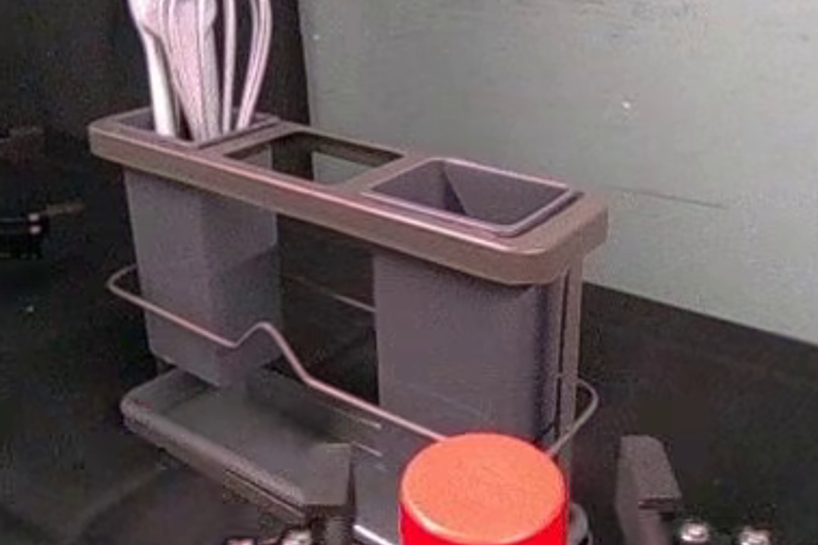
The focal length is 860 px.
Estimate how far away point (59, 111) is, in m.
0.955
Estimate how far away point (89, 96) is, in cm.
97.1
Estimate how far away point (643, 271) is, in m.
0.893
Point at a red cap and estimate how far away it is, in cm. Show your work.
Pixel: (487, 539)
Opposite edges: (399, 539), (568, 539)
Span in the image = 568 - 399 = 169 px
Actual span ~ 2.9 cm
Depth = focal length * actual span / span in the image = 860 * 2.9 / 169 = 14.8 cm
